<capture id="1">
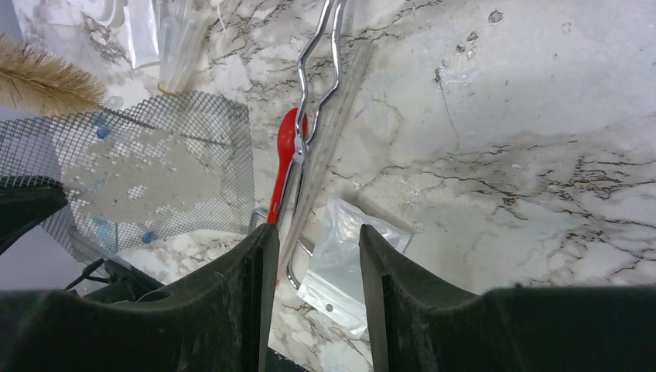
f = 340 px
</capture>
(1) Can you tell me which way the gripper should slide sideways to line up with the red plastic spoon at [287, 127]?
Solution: left
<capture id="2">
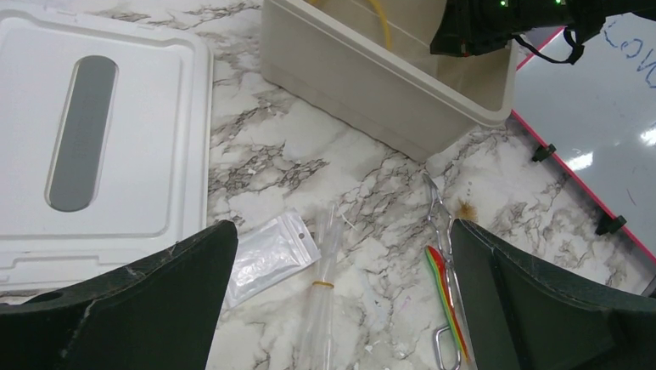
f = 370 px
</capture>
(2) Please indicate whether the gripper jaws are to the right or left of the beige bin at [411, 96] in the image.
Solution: left
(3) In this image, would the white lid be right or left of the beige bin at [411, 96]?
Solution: left
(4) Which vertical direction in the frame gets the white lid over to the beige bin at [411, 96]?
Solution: up
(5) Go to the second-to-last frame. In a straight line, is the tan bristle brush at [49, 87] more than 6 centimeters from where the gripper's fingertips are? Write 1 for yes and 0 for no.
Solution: 1
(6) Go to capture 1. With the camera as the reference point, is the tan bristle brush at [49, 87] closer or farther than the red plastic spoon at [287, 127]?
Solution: closer
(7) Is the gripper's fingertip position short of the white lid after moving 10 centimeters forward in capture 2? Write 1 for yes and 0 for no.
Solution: 1
